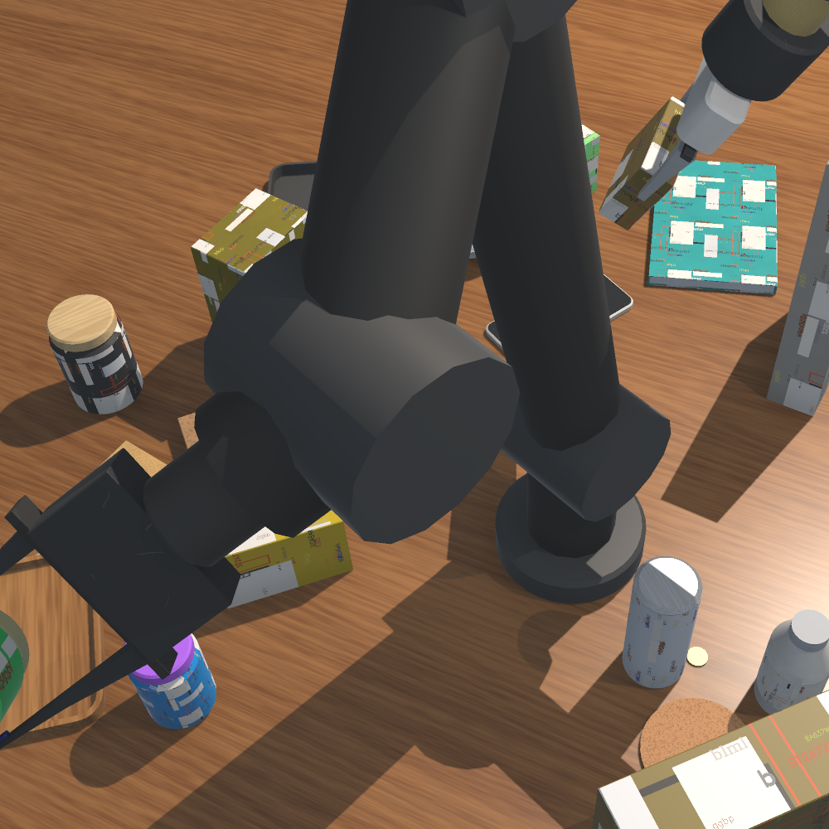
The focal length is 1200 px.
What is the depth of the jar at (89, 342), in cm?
122.9
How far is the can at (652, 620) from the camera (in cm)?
92.7
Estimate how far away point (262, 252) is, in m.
1.133
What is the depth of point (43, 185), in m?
1.490
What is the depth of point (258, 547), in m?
1.036
